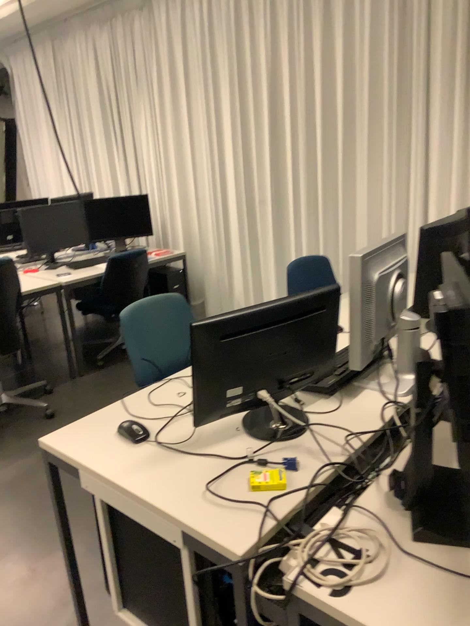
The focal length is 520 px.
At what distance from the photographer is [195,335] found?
1.30 m

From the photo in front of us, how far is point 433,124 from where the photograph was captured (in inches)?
120

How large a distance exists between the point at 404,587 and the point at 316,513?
310 mm

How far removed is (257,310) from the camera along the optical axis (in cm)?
139

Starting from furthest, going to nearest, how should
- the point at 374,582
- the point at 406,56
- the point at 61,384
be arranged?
the point at 61,384
the point at 406,56
the point at 374,582

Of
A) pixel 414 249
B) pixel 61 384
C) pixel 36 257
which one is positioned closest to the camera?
pixel 414 249

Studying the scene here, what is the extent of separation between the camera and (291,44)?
11.7ft

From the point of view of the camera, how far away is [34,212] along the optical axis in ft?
13.4

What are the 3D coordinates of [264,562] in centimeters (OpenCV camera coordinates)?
(6, 54, 110)

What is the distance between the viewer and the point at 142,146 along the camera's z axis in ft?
15.9

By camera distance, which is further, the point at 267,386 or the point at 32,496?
the point at 32,496

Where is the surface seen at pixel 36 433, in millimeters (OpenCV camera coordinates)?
(-1183, 761, 3119)

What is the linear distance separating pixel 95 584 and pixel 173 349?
936 millimetres

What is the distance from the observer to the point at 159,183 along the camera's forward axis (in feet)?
15.7

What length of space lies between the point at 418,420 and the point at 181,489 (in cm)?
58

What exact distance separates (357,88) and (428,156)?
25.7 inches

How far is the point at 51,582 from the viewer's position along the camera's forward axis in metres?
1.94

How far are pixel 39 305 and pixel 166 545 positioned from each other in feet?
9.85

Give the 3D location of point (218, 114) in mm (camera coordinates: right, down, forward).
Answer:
(-128, -1527, 4148)

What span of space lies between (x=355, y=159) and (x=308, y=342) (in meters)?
2.30

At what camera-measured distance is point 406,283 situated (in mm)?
1722

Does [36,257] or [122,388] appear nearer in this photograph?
[122,388]
